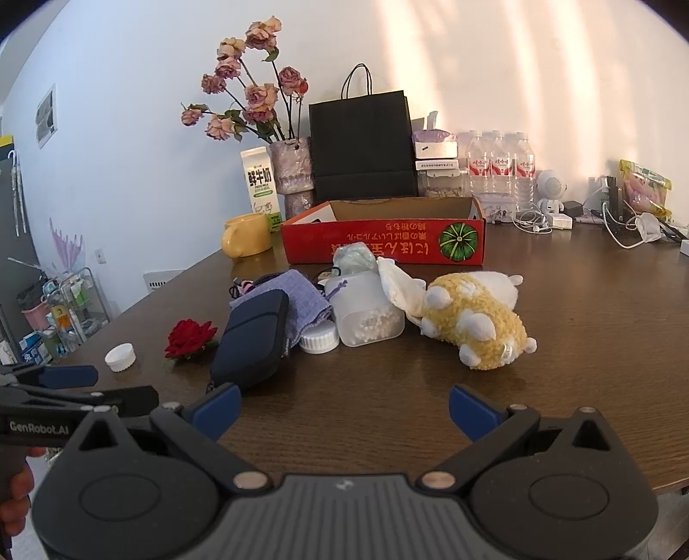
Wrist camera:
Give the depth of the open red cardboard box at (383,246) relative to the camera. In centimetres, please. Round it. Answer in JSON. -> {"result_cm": 48}
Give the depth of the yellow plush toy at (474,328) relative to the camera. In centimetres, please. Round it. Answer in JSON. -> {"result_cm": 23}
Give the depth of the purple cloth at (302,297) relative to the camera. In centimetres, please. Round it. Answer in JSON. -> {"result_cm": 35}
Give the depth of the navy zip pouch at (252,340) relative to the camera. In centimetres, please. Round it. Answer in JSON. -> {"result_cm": 27}
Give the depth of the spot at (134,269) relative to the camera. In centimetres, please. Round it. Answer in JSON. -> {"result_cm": 131}
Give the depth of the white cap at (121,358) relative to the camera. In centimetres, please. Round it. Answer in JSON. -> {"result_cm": 31}
